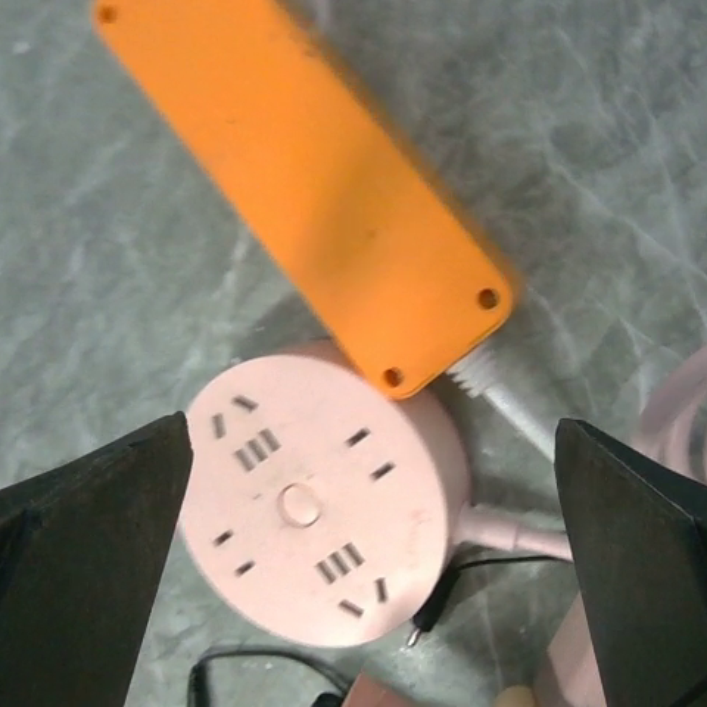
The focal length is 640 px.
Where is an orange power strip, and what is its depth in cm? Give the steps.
Location: (396, 271)
Endpoints: (238, 212), (370, 107)
Apparent span = √((370 − 238)² + (212 − 107)²) = 169 px
True span ≈ 5.0 cm
Depth = focal length × true span ÷ apparent span = 640 × 5.0 ÷ 169 = 18.9 cm
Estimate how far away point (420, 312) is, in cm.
17.9
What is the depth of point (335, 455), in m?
0.199
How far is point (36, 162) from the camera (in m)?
0.256
